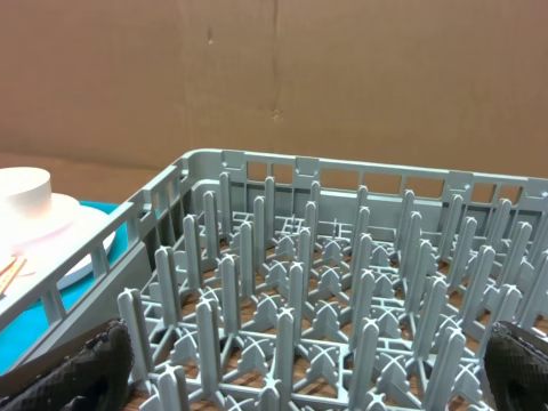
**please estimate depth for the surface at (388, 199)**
18.1 inches

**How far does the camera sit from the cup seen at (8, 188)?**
15.0 inches

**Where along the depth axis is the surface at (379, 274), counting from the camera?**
15.6 inches

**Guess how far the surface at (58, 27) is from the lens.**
24.6 inches

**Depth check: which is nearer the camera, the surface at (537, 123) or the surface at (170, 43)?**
The surface at (537, 123)

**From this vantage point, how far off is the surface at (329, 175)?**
21.6 inches

